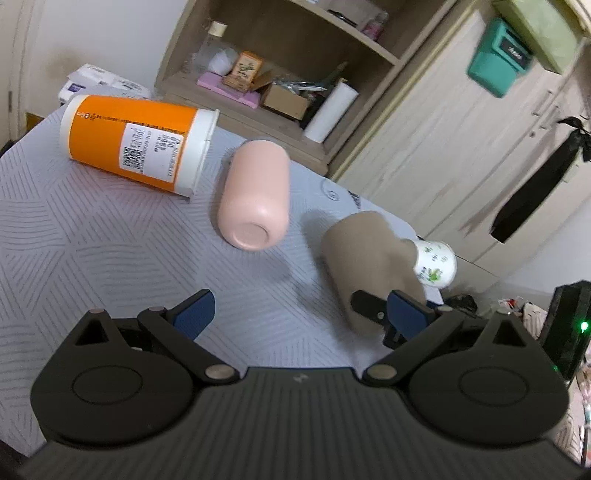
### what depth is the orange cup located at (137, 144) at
roughly 17.7 cm

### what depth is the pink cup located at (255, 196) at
roughly 21.3 cm

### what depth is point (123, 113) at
roughly 17.2 cm

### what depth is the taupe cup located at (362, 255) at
roughly 24.5 cm

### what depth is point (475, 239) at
roughly 87.5 cm

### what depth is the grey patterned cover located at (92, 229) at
roughly 16.8 cm

